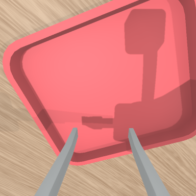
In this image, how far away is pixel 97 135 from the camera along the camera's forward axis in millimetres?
190

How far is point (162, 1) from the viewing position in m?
0.122

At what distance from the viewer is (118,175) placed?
22.6 cm

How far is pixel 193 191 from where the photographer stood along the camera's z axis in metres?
0.235

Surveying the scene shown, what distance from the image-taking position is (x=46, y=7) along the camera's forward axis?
0.133 metres

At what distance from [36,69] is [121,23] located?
0.115m

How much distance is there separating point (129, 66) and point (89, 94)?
63mm

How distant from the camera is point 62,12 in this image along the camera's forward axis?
13.5 centimetres

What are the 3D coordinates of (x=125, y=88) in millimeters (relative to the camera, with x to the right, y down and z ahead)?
(37, -13, 159)

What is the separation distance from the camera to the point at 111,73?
153 millimetres

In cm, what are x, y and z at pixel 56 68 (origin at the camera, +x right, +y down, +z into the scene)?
(-5.1, -3.7, 15.5)

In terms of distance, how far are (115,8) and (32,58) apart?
10.8cm

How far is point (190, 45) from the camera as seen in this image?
0.131 m

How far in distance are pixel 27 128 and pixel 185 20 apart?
0.825ft

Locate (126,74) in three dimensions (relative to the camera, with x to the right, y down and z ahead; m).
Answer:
(0.037, -0.030, 0.153)

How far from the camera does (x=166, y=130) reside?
181mm

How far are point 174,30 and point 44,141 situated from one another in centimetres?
23.8
